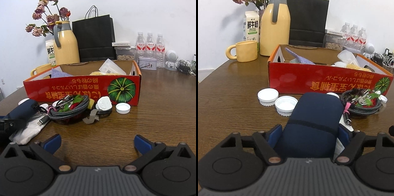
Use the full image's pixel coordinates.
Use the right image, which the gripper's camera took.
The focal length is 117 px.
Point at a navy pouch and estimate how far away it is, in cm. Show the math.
Location: (314, 117)
Endpoints: (287, 122), (338, 133)
Span in pixels = √((338 − 287)² + (133 − 122)²) = 52 px
Physical span ≈ 6.2 cm
Distance from the camera = focal length × physical span ÷ span in pixels = 117 × 6.2 ÷ 52 = 13.9 cm
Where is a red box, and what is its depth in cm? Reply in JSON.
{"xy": [325, 80], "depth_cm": 24.4}
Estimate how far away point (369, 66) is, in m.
0.379
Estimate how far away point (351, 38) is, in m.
0.668
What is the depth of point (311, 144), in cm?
12.0
